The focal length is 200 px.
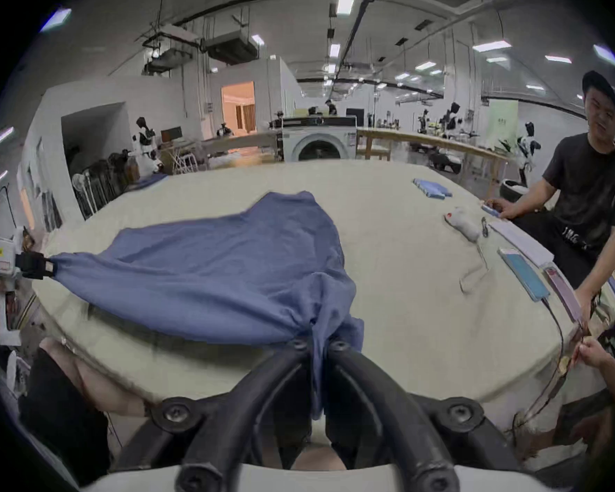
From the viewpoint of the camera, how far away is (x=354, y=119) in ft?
4.25

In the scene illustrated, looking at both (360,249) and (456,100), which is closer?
(360,249)

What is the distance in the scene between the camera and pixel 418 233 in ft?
1.27

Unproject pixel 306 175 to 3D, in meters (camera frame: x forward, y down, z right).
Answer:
(0.774, -0.285, -0.007)

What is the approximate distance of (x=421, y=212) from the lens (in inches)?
18.68

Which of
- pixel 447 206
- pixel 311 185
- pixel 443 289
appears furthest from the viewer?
pixel 311 185

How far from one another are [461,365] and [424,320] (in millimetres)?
79

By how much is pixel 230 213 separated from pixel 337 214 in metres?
0.28

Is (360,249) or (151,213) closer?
(360,249)

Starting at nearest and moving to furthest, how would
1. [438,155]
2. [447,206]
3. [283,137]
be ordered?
[447,206], [283,137], [438,155]

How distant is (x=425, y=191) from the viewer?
0.59m

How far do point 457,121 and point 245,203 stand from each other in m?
4.38

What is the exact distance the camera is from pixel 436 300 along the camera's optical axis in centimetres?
23.8

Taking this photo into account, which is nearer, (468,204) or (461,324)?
(461,324)

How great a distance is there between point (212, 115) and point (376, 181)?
6844 millimetres

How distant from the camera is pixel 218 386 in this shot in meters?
0.16

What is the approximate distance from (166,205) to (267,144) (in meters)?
1.24

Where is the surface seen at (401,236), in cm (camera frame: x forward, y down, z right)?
(37.7, -2.0, 19.3)

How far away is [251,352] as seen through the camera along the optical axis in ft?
0.65

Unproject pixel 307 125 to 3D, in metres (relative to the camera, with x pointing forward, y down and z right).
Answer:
(1.346, -0.928, -0.011)

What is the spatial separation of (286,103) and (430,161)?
4.96 metres

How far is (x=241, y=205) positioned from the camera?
54.3 cm

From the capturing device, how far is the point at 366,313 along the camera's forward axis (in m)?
0.23
